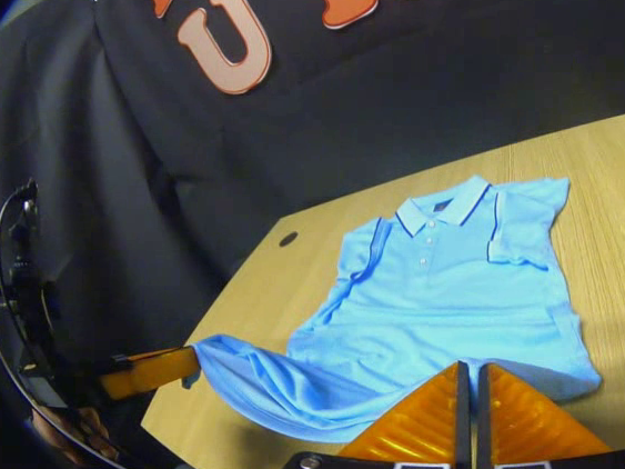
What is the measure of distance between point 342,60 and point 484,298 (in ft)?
1.685

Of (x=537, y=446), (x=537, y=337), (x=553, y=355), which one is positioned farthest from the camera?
(x=537, y=337)

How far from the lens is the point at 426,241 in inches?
18.24

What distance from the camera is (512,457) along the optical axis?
0.227ft

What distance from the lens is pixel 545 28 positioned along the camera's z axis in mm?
372

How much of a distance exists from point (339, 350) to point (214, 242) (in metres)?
0.706

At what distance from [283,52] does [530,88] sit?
46.6 cm

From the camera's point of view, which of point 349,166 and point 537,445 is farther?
point 349,166

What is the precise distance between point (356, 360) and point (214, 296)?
32.89 inches

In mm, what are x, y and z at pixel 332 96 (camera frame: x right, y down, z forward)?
(21, -296, 645)

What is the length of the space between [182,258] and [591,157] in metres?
1.069

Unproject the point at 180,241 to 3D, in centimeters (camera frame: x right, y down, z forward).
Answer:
(-40.9, 2.9, 102.3)

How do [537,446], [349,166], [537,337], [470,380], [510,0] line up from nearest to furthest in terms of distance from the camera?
[537,446], [470,380], [537,337], [510,0], [349,166]

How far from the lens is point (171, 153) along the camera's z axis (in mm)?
888

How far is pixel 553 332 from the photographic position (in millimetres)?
232

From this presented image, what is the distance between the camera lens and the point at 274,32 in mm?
586

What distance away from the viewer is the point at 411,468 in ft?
0.225

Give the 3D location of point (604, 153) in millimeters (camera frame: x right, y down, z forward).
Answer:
(412, -136, 375)

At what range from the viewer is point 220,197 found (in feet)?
3.038

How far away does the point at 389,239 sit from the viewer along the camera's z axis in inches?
20.60

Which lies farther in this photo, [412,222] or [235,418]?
[412,222]

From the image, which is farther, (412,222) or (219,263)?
(219,263)

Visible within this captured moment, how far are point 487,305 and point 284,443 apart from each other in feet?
0.874
